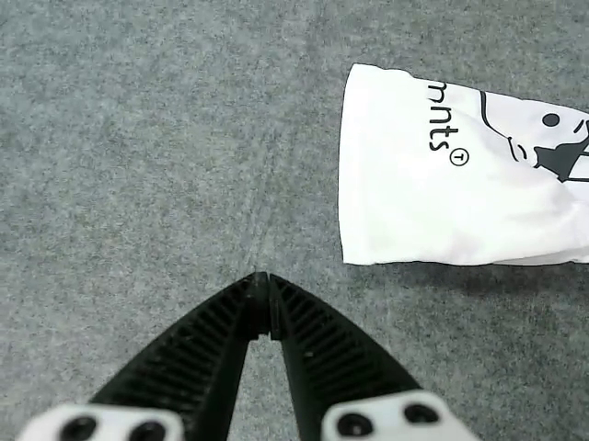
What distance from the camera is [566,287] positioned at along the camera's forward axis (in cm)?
26.4

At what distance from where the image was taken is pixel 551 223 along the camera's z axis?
227 millimetres

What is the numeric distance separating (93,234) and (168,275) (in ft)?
0.222

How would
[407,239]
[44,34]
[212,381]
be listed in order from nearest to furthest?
[212,381]
[407,239]
[44,34]

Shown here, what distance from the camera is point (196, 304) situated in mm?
291

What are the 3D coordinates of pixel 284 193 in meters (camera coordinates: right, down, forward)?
(0.001, -0.016, 0.301)

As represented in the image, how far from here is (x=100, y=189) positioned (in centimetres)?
32.1

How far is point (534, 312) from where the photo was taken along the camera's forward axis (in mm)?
262

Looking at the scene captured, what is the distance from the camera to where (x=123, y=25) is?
1.166ft

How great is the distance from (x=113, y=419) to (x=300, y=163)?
0.811 feet

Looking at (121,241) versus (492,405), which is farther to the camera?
(121,241)

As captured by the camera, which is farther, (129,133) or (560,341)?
(129,133)

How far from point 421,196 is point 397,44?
143mm

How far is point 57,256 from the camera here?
0.312 m

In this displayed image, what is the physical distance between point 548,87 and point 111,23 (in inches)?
13.60

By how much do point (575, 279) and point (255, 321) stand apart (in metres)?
0.239

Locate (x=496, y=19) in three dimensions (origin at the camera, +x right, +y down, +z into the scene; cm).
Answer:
(16.1, -14.9, 31.9)

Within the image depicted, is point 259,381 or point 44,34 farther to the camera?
point 44,34

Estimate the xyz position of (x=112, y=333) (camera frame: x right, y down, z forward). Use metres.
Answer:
(-0.119, 0.082, 0.294)

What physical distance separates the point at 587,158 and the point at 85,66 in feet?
1.244

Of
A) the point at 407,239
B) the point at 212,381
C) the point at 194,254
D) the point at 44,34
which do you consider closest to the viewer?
the point at 212,381

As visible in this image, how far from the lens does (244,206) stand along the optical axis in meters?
0.303

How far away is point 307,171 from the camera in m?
0.303
